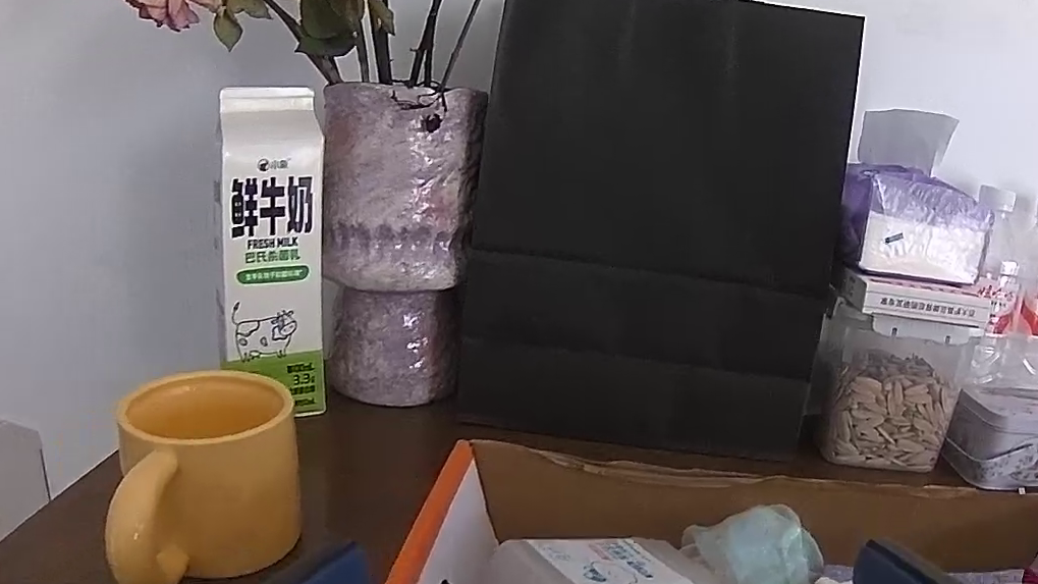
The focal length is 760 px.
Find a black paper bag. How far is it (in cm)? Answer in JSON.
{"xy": [665, 150], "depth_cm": 50.7}
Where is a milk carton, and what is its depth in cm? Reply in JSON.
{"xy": [269, 192], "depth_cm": 46.3}
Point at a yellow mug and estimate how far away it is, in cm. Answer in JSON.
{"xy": [207, 499], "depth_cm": 31.1}
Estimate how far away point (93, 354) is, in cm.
68.0
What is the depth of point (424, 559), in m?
0.27
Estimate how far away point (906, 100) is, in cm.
58.4
